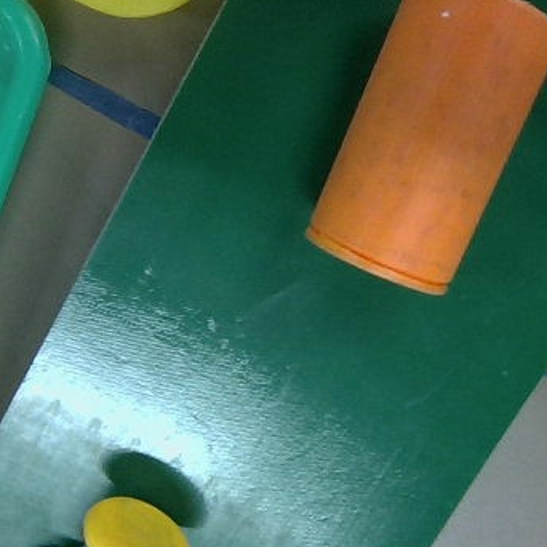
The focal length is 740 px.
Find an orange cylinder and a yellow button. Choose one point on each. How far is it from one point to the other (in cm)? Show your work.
Orange cylinder: pixel (435, 128), depth ≈ 20.2 cm
Yellow button: pixel (127, 531), depth ≈ 25.0 cm
Gap in the image plane ≈ 15.8 cm
Depth gap = 25.0 - 20.2 = 4.8 cm
Straight-line distance = √(gap in the image plane² + depth gap²) = √(15.8² + 4.8²) = 16.5 cm
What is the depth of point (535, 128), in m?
0.235
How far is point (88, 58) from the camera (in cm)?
29.3
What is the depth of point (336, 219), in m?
0.215
